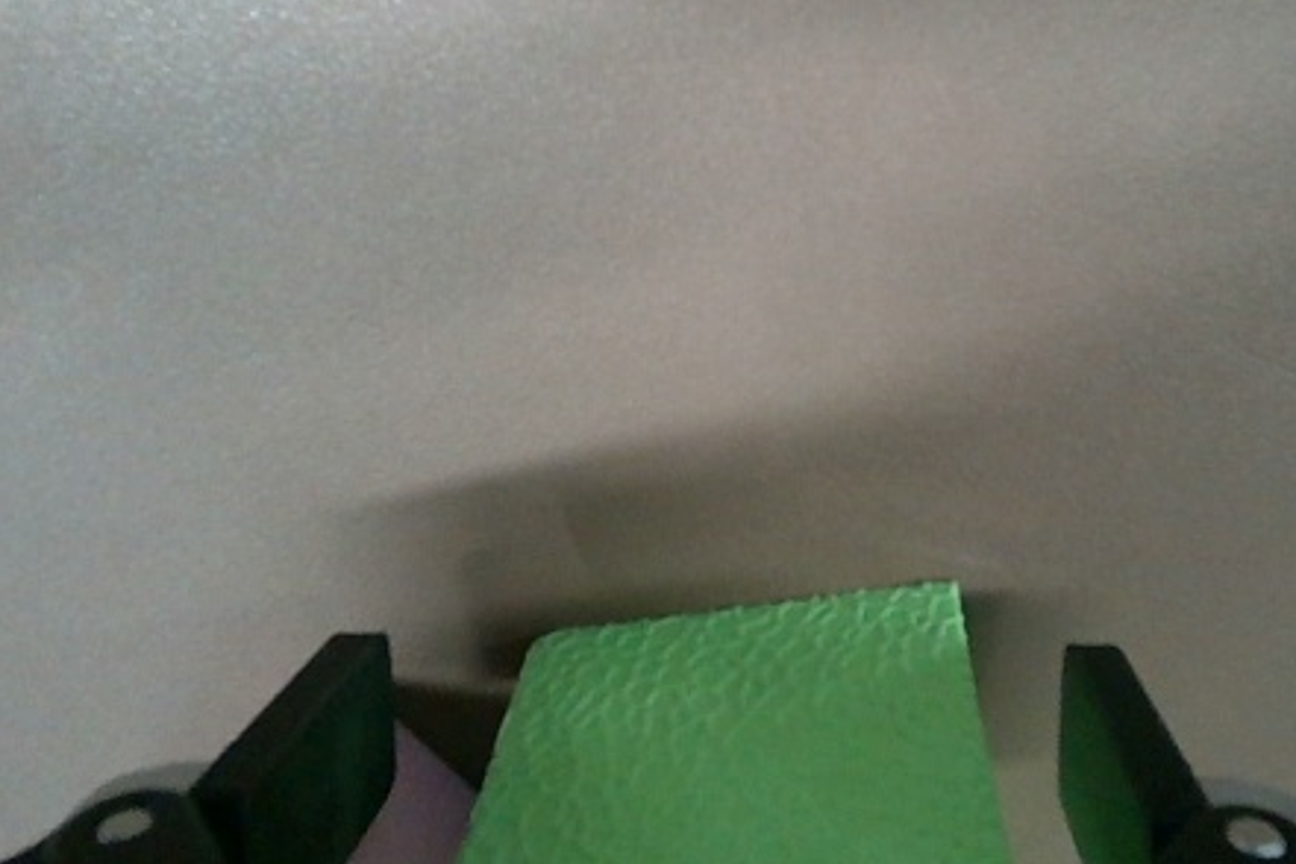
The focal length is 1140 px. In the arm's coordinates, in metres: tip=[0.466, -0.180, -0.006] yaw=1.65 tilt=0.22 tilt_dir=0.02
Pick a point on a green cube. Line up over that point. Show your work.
Green cube: pixel (736, 792)
Going straight down, the gripper lands at: (728, 698)
Offset right in the image ≈ 0.004 m
Offset up in the image ≈ 0.017 m, after correcting for the viewing angle (in raw pixels, the point is below the landing spot)
Image right, in the arm's axes = (cos(yaw), sin(yaw)) = (cos(1.65), sin(1.65)) = (-0.079, 0.997)
Image up, in the arm's axes = (-sin(yaw), cos(yaw)) = (-0.997, -0.079)
Move = offset right * image right + offset up * image up = 0.004 * (-0.079, 0.997) + 0.017 * (-0.997, -0.079) = (-0.017, 0.003) m
Goal = tip + move = (0.466, -0.180) + (-0.017, 0.003) = (0.449, -0.177) m
Length of the move = sqrt((-0.017)^2 + 0.003^2) = 0.017 m
Lined up before moving (within 0.02 m)? 0.017 < 0.02, so yes
